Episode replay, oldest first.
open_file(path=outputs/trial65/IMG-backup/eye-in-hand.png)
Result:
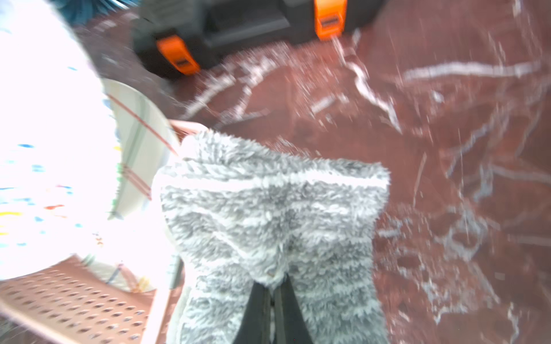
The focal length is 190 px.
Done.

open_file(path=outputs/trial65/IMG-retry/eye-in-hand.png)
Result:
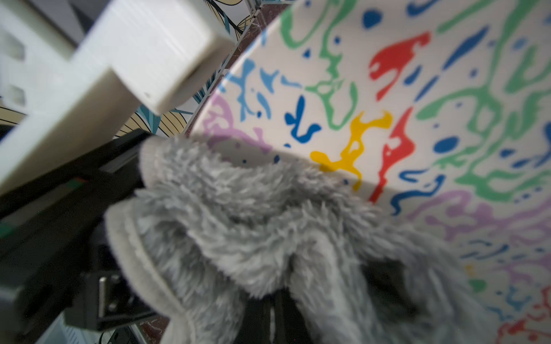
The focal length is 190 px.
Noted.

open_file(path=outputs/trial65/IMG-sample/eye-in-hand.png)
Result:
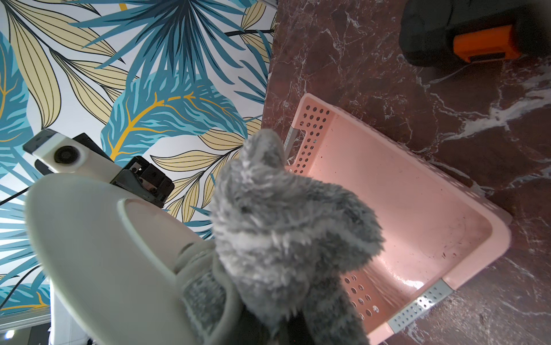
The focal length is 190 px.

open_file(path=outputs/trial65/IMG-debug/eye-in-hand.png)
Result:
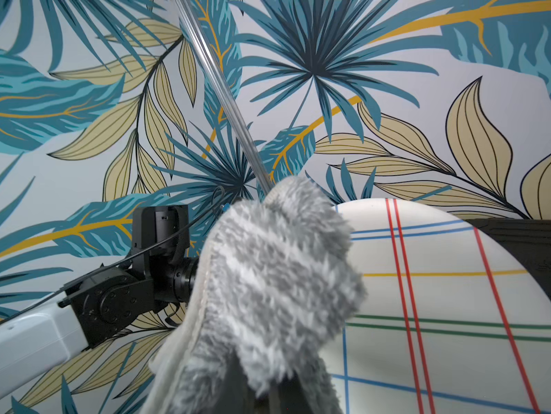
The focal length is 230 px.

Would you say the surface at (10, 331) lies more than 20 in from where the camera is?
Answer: no
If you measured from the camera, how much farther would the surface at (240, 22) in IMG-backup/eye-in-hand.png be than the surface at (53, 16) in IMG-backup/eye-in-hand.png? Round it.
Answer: about 7 in
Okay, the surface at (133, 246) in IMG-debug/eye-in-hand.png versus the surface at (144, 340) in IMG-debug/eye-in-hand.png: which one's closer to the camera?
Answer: the surface at (133, 246) in IMG-debug/eye-in-hand.png
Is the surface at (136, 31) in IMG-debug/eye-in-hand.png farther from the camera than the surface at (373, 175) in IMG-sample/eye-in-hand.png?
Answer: yes
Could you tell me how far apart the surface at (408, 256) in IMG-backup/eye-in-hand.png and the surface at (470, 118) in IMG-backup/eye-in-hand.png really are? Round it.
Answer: about 6 in
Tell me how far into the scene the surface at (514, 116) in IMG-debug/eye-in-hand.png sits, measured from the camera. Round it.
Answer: about 17 in
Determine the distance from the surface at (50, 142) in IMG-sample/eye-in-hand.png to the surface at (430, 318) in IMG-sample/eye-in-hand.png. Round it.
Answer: about 19 in
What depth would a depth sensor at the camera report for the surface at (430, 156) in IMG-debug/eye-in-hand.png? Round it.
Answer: about 21 in
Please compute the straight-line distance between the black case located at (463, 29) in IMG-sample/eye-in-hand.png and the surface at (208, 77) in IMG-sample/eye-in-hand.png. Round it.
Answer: about 24 in
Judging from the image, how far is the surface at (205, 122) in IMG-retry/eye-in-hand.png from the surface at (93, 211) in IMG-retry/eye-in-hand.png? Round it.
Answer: about 2 in
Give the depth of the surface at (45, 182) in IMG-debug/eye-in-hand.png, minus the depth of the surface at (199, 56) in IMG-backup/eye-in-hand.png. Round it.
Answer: 5 in
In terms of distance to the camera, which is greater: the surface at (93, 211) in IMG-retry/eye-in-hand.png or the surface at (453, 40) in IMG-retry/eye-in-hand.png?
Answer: the surface at (93, 211) in IMG-retry/eye-in-hand.png
